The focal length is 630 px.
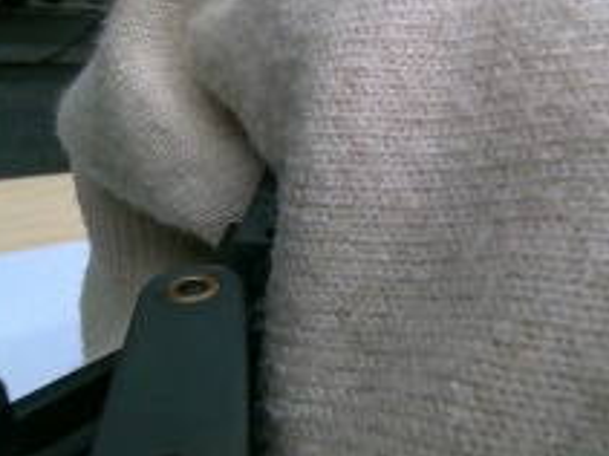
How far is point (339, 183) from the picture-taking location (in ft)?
0.236

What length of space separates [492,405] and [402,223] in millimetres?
21

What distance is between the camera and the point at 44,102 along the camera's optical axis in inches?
67.99

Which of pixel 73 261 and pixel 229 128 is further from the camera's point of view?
pixel 73 261

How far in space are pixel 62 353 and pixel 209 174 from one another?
0.915 feet

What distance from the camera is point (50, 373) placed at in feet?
1.124

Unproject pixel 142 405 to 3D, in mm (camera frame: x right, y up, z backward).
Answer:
(-15, -17, -65)

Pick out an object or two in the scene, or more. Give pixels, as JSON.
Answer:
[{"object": "cloth", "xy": [561, 194]}]

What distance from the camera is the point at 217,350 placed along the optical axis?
71 mm

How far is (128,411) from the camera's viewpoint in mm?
65

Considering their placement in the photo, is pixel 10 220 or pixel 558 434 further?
pixel 10 220

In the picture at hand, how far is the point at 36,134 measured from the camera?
1.624m

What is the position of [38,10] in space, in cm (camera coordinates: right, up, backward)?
(-79.9, 66.6, -198.4)

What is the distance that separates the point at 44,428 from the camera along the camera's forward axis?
0.076 meters

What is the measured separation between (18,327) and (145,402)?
32.4 centimetres

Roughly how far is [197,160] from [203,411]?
53mm

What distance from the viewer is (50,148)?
1.596 m
